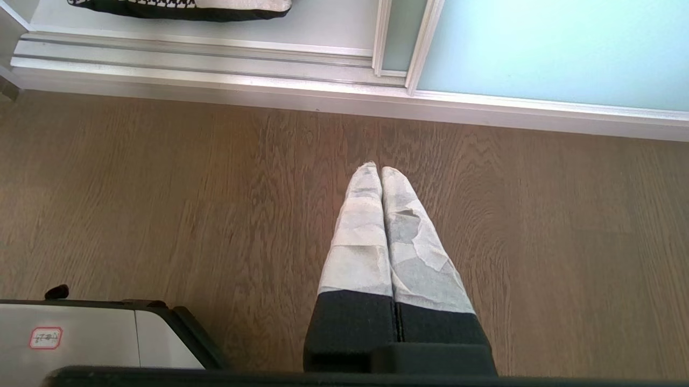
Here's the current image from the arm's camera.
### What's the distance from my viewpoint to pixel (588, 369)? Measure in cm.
62 centimeters.

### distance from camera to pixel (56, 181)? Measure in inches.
27 inches.

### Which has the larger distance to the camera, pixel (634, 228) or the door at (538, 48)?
Pixel (634, 228).

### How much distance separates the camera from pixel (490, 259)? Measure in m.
0.67 meters.

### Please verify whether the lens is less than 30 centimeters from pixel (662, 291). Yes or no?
No.

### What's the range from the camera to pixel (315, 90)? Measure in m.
0.70 meters.

